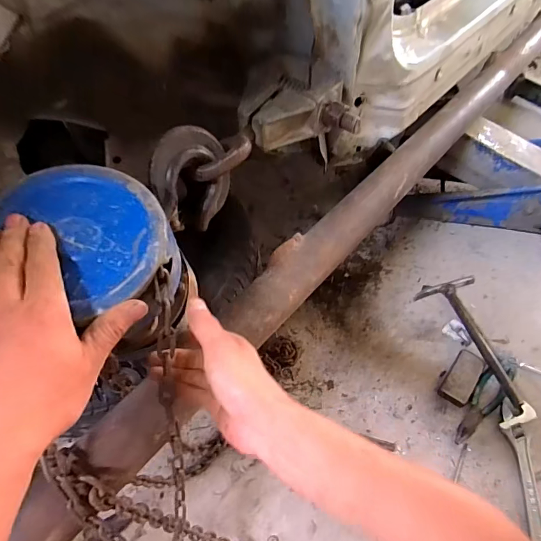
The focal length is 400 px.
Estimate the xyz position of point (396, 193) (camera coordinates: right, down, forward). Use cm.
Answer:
(20.0, -11.3, 62.1)

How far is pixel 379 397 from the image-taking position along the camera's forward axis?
726 mm

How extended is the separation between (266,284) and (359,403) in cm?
36.7

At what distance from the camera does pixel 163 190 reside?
1.399 ft

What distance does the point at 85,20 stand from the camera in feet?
1.787

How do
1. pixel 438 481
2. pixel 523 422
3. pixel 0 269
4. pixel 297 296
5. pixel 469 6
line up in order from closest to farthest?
pixel 438 481 < pixel 0 269 < pixel 297 296 < pixel 523 422 < pixel 469 6

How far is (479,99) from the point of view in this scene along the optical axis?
794mm

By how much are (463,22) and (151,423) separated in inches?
30.49

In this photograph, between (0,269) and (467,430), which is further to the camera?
(467,430)

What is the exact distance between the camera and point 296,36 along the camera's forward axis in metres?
0.527

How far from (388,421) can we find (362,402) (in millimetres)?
61

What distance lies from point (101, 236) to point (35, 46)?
29.0cm

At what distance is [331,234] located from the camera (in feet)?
1.819

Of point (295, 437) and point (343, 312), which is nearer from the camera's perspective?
point (295, 437)

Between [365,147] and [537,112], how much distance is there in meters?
0.964

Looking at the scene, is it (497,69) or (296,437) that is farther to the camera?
(497,69)

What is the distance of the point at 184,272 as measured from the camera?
1.395 feet

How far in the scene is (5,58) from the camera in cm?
50.7

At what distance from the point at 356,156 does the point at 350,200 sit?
0.136 metres

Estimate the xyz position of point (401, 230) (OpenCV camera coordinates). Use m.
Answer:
(0.342, -0.096, 1.009)

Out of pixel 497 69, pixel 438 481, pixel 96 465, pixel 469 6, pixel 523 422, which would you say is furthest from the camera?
pixel 497 69

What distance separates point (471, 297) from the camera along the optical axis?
0.850 metres

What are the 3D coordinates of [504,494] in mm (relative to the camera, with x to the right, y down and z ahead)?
(411, 393, 587)
